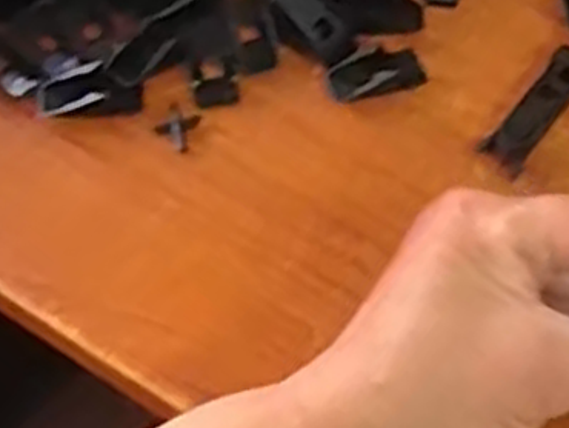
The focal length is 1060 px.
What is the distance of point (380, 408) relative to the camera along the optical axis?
0.310 meters

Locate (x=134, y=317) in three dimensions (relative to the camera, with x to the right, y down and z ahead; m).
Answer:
(-0.055, 0.038, 0.396)

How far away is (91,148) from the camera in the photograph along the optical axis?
428mm

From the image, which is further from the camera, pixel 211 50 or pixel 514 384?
pixel 211 50

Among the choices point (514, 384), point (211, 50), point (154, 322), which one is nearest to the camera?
point (514, 384)

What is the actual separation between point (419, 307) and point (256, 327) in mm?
90

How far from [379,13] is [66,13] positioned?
133mm

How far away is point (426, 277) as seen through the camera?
323mm

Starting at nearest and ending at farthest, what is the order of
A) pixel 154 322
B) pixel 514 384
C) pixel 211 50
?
1. pixel 514 384
2. pixel 154 322
3. pixel 211 50

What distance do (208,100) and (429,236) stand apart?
14.0 centimetres

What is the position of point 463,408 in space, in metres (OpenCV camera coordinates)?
(0.052, 0.056, 0.309)

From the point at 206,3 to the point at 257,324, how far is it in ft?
0.464

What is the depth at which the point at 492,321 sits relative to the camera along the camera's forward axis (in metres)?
0.313

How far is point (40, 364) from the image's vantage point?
63.7 cm

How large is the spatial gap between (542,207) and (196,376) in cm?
14.0

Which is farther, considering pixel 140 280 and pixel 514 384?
pixel 140 280

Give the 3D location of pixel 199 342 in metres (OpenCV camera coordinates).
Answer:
(-0.031, 0.046, 0.391)

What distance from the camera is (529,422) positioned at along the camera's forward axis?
1.026 ft

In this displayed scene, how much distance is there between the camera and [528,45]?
448mm

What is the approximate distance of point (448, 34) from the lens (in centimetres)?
45.0

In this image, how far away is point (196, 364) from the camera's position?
388mm

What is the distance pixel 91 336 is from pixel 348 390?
11.7 cm
